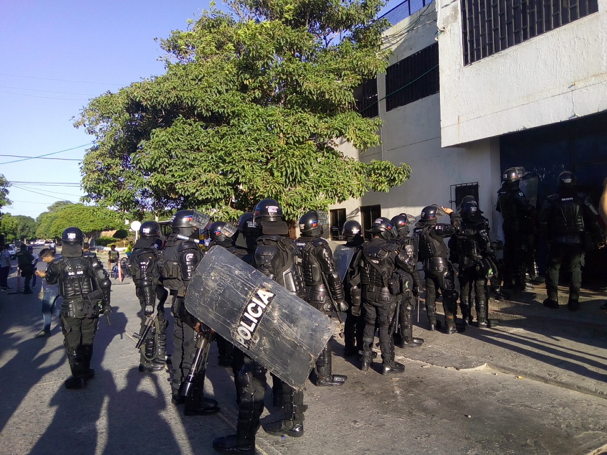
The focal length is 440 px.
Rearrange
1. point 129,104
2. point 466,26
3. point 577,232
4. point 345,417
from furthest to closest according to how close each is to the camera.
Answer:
point 129,104 → point 466,26 → point 577,232 → point 345,417

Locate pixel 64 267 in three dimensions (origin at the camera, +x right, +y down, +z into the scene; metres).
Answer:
(-2.90, 0.48, 5.36)

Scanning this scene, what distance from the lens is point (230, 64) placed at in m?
10.6

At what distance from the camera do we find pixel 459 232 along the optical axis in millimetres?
6832

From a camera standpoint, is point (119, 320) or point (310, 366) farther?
point (119, 320)

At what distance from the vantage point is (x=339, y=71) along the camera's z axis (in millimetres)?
10673

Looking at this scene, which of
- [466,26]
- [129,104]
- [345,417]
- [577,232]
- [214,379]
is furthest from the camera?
[129,104]

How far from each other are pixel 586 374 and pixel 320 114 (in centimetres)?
767

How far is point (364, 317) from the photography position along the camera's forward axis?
17.8ft

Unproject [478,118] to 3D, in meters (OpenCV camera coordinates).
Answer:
(3.35, -2.09, 8.49)

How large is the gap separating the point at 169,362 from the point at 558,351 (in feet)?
16.3

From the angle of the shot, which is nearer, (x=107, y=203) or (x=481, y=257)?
(x=481, y=257)

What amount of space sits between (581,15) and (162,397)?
26.0 ft

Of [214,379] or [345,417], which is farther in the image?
[214,379]

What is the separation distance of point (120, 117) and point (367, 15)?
272 inches

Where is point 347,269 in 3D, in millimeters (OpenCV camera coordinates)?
(577, 557, 5817)

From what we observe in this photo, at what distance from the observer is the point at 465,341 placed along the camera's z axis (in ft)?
20.6

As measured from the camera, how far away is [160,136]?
992 cm

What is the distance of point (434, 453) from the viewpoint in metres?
3.35

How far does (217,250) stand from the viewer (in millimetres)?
3577

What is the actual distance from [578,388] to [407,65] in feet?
30.1

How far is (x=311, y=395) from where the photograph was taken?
4.72m

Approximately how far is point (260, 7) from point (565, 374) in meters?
11.1
